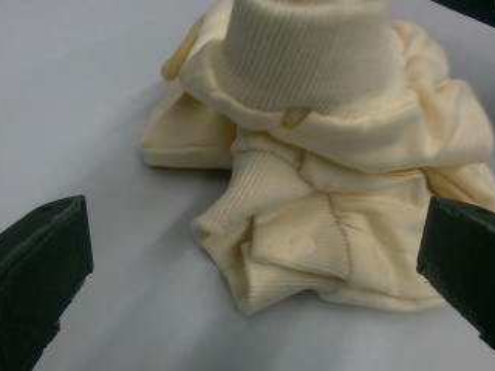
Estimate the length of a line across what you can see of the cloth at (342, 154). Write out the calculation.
Actual span ≈ 14.8 cm
Edge pixels: (144, 158), (491, 152)
Apparent span = √((491 − 144)² + (158 − 152)²) = 347 px
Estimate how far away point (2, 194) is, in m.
0.143
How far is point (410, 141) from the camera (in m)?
0.102
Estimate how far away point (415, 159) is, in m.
0.104
